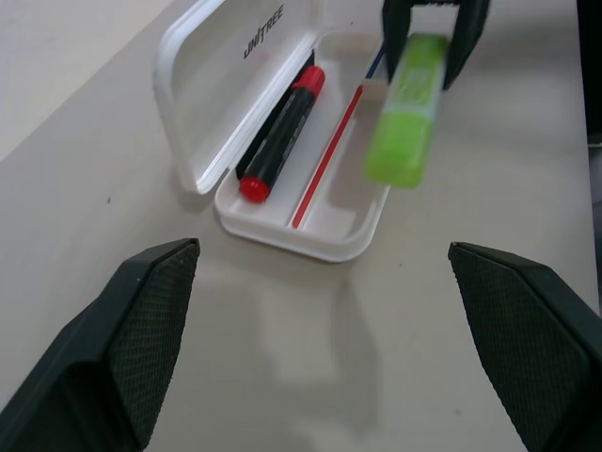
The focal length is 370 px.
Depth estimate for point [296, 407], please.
14.5 cm
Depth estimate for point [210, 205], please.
21.9 cm
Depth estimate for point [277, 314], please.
17.0 cm
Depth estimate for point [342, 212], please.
20.1 cm
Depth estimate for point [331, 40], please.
30.2 cm
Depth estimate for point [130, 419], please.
6.3 cm
